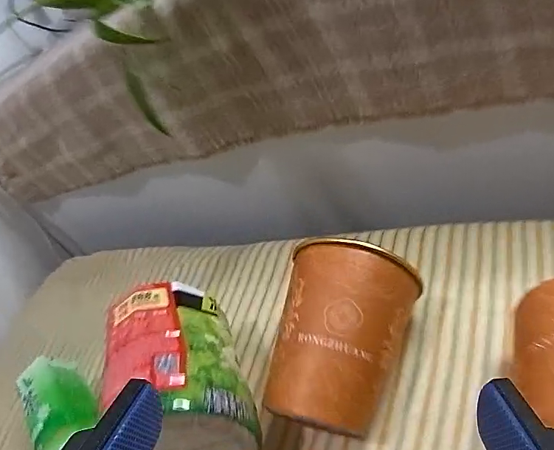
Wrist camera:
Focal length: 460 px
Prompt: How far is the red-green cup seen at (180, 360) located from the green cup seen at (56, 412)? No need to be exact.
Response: 113 millimetres

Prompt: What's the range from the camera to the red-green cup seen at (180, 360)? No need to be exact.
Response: 202 millimetres

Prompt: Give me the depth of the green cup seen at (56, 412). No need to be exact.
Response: 241 millimetres

